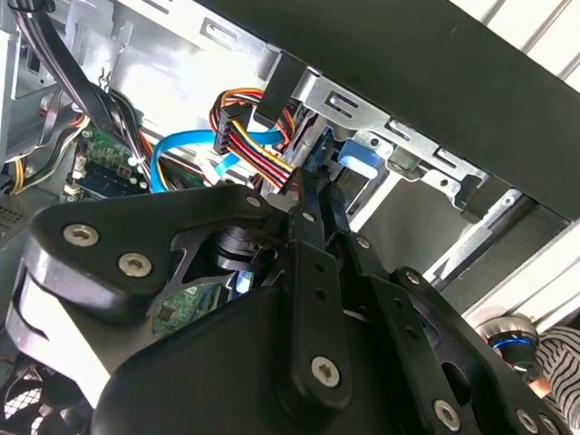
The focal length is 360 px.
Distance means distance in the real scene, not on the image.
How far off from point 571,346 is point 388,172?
0.726 m

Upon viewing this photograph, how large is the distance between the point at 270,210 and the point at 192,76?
0.212 meters

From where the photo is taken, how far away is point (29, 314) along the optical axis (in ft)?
0.244

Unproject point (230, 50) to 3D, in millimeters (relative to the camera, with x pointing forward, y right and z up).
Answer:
(117, -19, 54)

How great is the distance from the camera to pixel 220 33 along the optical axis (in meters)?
0.114

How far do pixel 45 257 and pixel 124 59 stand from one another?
26.7 cm

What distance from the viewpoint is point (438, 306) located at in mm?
112

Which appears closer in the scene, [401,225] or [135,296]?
[135,296]

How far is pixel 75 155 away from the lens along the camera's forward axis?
310 mm

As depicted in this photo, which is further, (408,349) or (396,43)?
(396,43)

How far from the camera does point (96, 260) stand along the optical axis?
0.069 metres

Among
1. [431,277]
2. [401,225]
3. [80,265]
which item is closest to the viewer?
[80,265]

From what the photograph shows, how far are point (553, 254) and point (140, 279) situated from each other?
41.7cm

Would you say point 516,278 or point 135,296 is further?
point 516,278

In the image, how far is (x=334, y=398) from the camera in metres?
0.062

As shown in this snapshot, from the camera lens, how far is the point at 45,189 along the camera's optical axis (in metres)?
0.341

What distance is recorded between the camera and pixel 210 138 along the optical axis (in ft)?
0.597

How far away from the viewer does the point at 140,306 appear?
0.070m

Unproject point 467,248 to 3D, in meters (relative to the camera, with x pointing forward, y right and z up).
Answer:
(0.156, 0.078, -0.015)

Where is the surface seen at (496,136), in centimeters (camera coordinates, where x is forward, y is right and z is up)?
(12.3, 7.2, 2.7)

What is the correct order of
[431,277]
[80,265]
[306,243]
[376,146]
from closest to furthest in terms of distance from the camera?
[80,265], [306,243], [376,146], [431,277]

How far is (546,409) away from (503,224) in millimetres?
78

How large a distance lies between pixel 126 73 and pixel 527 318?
0.487 metres
